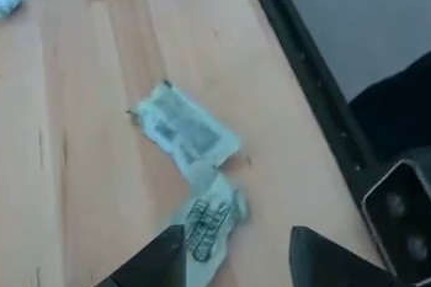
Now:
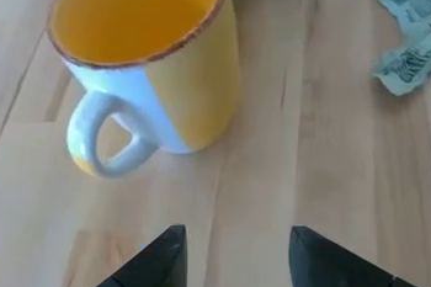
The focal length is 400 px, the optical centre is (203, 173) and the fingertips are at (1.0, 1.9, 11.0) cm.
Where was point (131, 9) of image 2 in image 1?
out of view
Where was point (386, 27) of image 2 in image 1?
[161, 173]
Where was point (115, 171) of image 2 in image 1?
out of view
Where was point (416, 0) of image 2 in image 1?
[189, 129]
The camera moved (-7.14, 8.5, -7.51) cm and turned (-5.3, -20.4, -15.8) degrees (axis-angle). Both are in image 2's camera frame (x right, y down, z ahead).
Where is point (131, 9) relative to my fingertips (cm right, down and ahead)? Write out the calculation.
Same point in image 1: out of view, so can't triangulate
Depth ≈ 21.9 cm
Right of the camera = (x − centre x) × depth / focal length = (131 − 203) × 21.9 / 400 = -3.9 cm
Down from the camera = (y − centre y) × depth / focal length = (9 − 173) × 21.9 / 400 = -9.0 cm
From the fingertips = (right, down, depth) − fingertips = (-3.9, -9.0, 21.9) − (1.0, 1.9, 11.0) = (-4.9, -10.9, 10.9) cm
Between the fingers? no
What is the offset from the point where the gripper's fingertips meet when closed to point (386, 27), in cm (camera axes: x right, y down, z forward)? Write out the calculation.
Same point in image 1: (161, 173)
Lens distortion: small
With the camera's turn undone = (161, 173) rotated by (5.3, 20.4, 15.8) degrees = (311, 144)
Disparity in y = 144 − 27 = 117 px
Pixels from centre = 144 − 173 = -29 px
Depth = (focal length × move down − pixels from centre × move ahead) / disparity = (400 × 8.5 − (-29) × (-7.51)) / 117 = (3400 − 217.79) / 117 = 3182.21 / 117 = 27.2 cm
Right of the camera ≈ 12.6 cm
Down from the camera ≈ -10.0 cm
From the fingertips = (right, down, depth) − fingertips = (12.6, -10.0, 27.2) − (1.0, 1.9, 11.0) = (11.6, -11.9, 16.2) cm
Between the fingers? no
